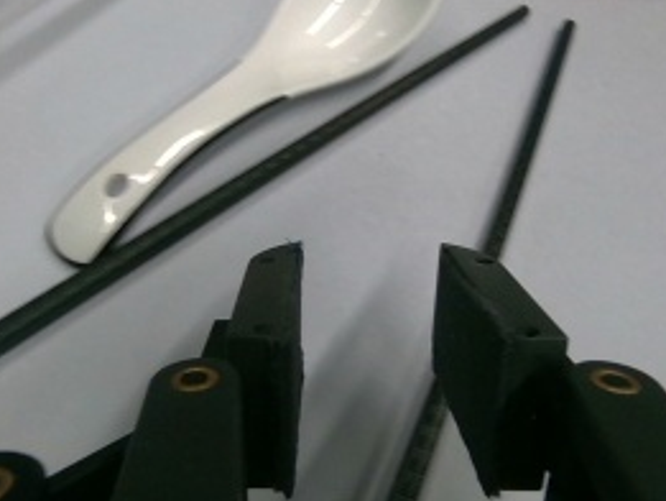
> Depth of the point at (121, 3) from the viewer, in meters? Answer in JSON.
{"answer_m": 0.178}
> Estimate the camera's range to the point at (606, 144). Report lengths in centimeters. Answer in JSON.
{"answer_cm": 16.7}
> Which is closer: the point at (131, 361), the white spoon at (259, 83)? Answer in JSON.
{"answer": "point at (131, 361)"}
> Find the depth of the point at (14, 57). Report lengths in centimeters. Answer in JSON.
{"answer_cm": 16.3}
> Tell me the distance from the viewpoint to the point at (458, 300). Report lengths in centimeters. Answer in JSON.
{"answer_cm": 8.8}
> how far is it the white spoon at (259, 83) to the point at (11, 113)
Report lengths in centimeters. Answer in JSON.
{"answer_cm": 7.1}
